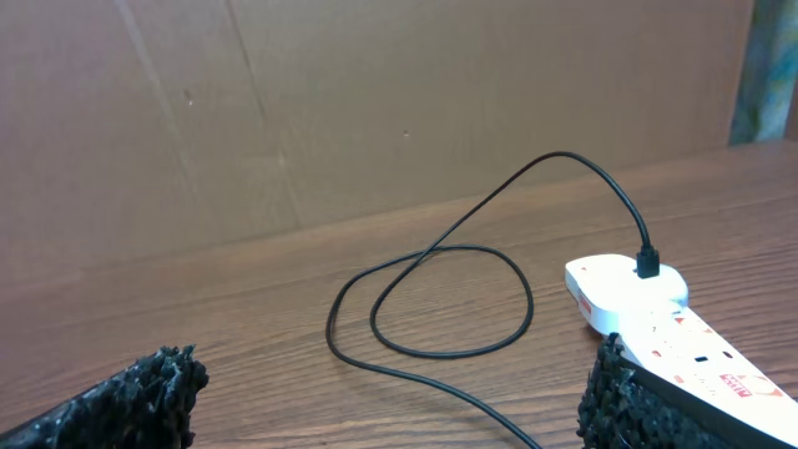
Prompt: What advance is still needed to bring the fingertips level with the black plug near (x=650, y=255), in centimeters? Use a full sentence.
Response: Ignoring sideways offset, the black plug near (x=650, y=255) is ahead of the fingertips along the tool axis by 17.9 centimeters.

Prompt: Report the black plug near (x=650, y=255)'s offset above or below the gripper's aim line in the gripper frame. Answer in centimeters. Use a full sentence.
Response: The gripper's vertical error to the black plug near (x=650, y=255), expressed in its own frame, is 6.8 centimeters down.

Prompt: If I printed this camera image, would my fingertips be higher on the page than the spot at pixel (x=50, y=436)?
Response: Yes.

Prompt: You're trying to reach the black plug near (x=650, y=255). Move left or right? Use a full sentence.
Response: With respect to the fingers, the black plug near (x=650, y=255) is located on the right.

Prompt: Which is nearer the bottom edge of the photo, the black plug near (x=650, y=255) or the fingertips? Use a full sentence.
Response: The fingertips are nearer the bottom of the photo than the black plug near (x=650, y=255).

